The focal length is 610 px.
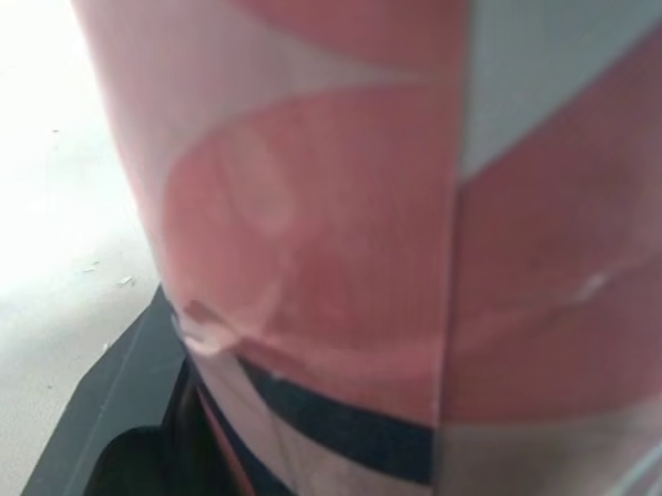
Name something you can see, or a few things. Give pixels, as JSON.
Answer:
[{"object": "tube", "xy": [455, 241]}]

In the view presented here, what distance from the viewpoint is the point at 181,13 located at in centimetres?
4.5

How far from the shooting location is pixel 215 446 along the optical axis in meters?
0.07

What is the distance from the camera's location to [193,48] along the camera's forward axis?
4.6 cm

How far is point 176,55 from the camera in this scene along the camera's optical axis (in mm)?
48

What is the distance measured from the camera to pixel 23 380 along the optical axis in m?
0.10

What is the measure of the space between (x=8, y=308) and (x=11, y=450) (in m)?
0.03

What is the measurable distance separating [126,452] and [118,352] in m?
0.01

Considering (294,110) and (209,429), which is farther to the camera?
(209,429)

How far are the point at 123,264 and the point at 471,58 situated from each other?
10.4 centimetres

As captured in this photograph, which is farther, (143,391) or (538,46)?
(143,391)

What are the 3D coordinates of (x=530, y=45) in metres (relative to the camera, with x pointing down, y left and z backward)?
(-0.014, -0.013, -0.039)

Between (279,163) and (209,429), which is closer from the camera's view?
(279,163)

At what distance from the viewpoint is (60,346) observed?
4.37 inches

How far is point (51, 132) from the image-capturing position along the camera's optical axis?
0.577 feet

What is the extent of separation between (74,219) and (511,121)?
0.400 feet

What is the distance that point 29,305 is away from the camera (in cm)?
11.9

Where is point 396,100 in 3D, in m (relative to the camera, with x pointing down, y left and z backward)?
(-0.010, -0.005, -0.042)
